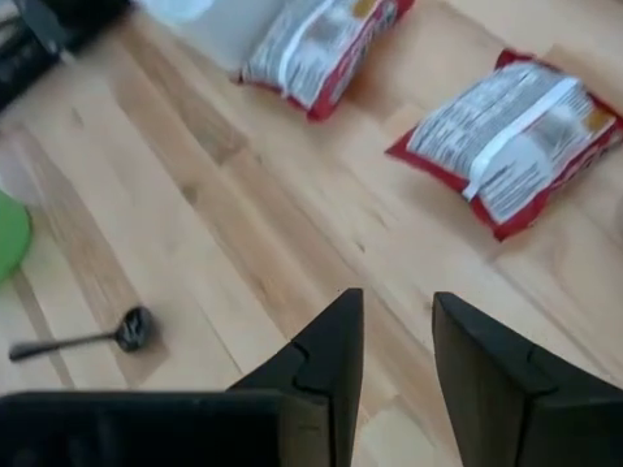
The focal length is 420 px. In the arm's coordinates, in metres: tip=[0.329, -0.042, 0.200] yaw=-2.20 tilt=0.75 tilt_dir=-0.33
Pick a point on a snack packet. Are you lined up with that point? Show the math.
Snack packet: pixel (526, 129)
Where the gripper would land if lowered straight down: (453, 361)
Error right in the image ~ 0.062 m
Error up in the image ~ 0.143 m
Image right, in the arm's axes = (cos(yaw), sin(yaw)) = (cos(-2.20), sin(-2.20)) = (-0.589, -0.808)
Image up, in the arm's axes = (-sin(yaw), cos(yaw)) = (0.808, -0.589)
Move = error right * image right + error up * image up = 0.062 * (-0.589, -0.808) + 0.143 * (0.808, -0.589) = (0.079, -0.134) m
Target = tip + move = (0.329, -0.042) + (0.079, -0.134) = (0.408, -0.176) m
Length of the move = sqrt(0.079**2 + (-0.134)**2) = 0.156 m
Lined up (within 0.02 m)? 0.156 >= 0.02, so no
